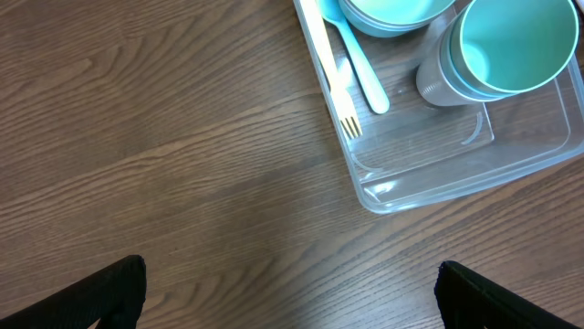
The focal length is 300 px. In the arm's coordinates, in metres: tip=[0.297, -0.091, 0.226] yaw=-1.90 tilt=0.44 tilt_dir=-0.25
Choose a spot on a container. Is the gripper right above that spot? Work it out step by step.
Container: pixel (432, 153)
Going straight down, the gripper lands at: (299, 192)
Gap right in the picture ≈ 0.145 m
Gap up in the picture ≈ 0.044 m
Picture right, in the arm's axes = (cos(yaw), sin(yaw)) = (cos(-1.90), sin(-1.90)) = (-0.323, -0.946)
Picture up, in the arm's axes = (-sin(yaw), cos(yaw)) = (0.946, -0.323)
Move = gap right × picture right + gap up × picture up = 0.145 × (-0.323, -0.946) + 0.044 × (0.946, -0.323) = (-0.005, -0.151) m
Goal = tip + move = (0.297, -0.091) + (-0.005, -0.151) = (0.292, -0.242) m
Distance to move = √((-0.005)² + (-0.151)²) = 0.151 m
Lined up (within 0.02 m)? 0.151 ≥ 0.02, so no
